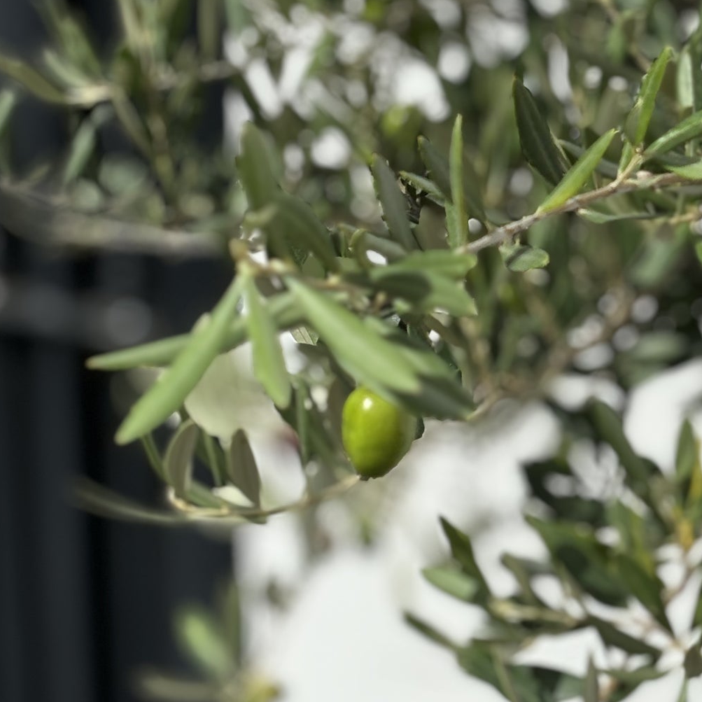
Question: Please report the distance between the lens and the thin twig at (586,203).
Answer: 0.516 m from the camera.

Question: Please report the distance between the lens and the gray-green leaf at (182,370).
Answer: 0.433 m from the camera.

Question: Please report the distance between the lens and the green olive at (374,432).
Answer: 0.498 m from the camera.

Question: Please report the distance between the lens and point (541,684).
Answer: 0.665 m from the camera.

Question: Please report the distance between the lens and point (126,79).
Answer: 0.751 m from the camera.

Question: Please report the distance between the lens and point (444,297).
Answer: 0.443 m from the camera.

